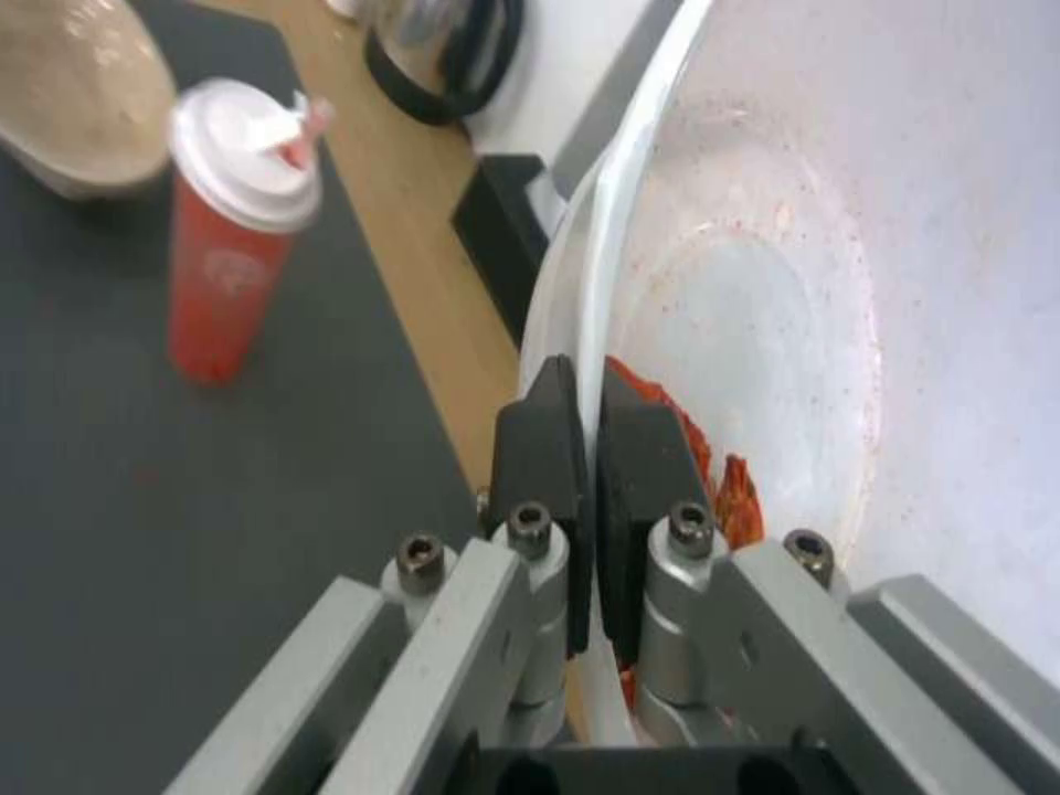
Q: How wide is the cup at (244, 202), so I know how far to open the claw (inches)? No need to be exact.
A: 3 in
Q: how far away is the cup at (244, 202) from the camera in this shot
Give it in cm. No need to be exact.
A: 35 cm
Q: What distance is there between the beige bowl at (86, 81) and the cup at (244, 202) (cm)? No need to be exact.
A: 29 cm
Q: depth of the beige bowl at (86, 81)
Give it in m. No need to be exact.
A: 0.49 m
